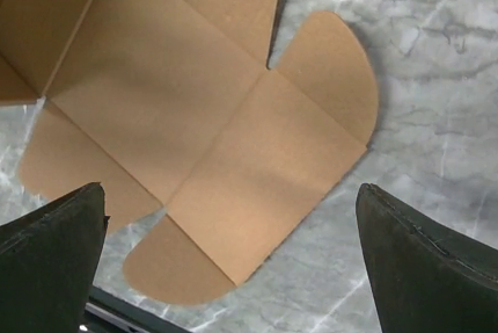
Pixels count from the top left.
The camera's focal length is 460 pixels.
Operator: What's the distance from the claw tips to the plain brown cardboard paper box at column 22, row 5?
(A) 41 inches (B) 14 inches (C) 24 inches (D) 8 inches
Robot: D
